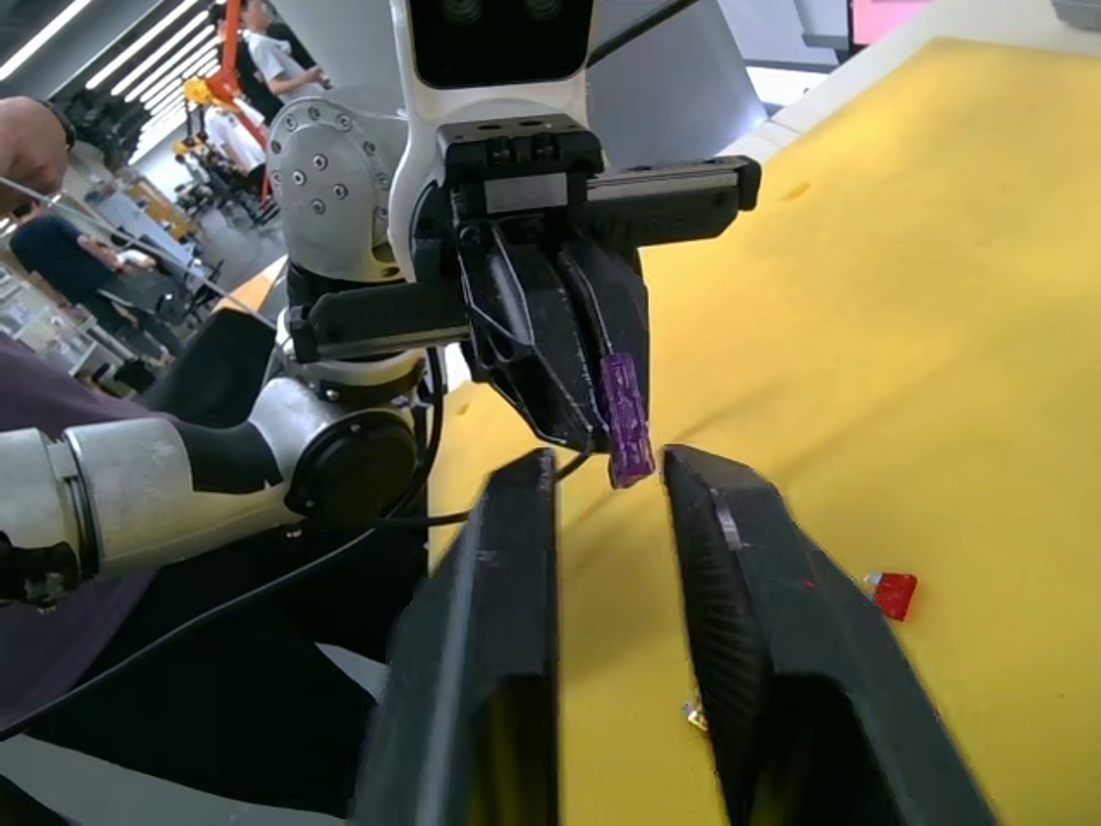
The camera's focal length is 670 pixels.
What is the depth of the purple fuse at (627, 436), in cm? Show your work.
True span ≈ 2.1 cm
Endpoints: (617, 351), (634, 484)
Apparent span = √((634 − 617)² + (484 − 351)²) = 134 px
Distance from the camera = focal length × true span ÷ apparent span = 670 × 2.1 ÷ 134 = 10.5 cm
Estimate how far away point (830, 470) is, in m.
0.316
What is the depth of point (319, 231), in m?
0.258
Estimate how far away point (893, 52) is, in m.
0.600
